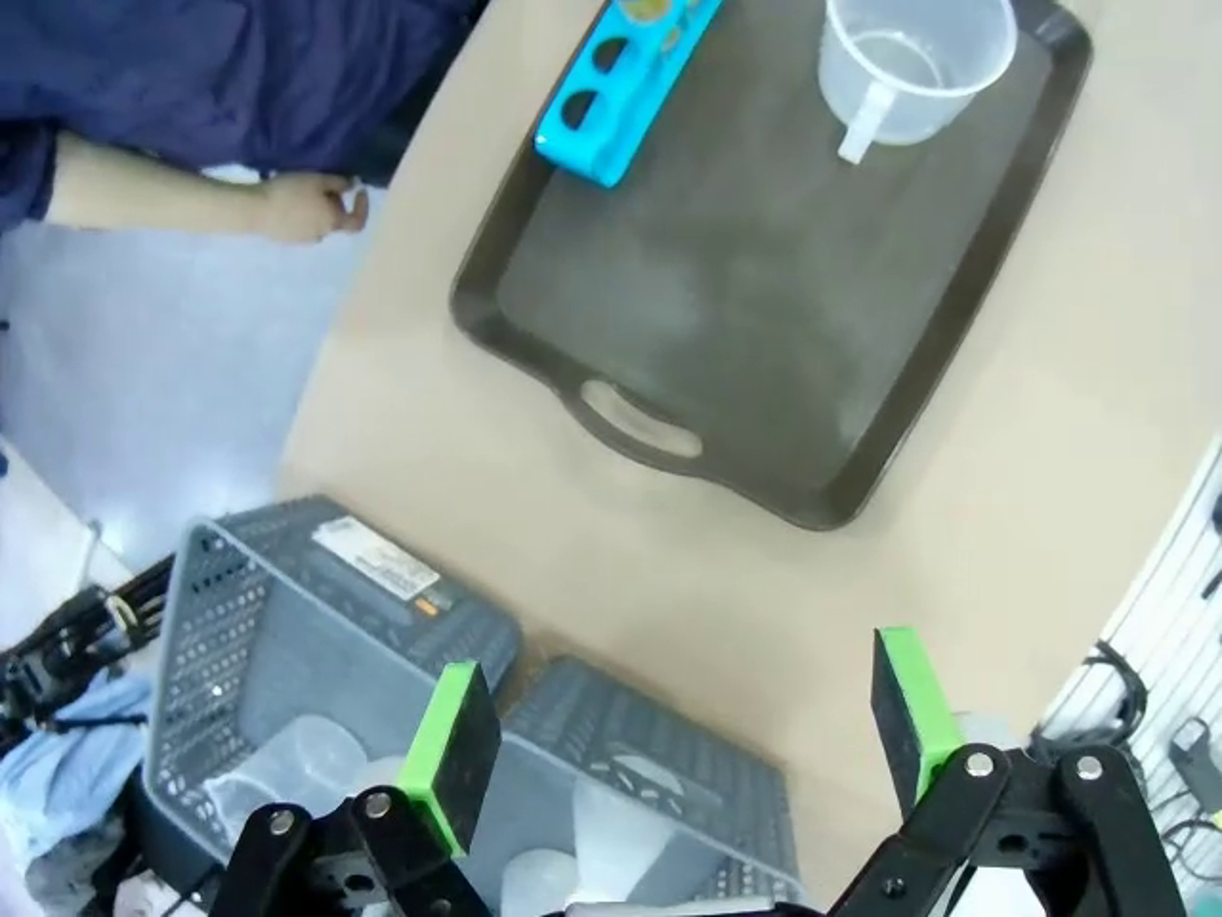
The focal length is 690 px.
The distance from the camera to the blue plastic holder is 35.2 cm.
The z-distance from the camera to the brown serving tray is 41.0 cm.
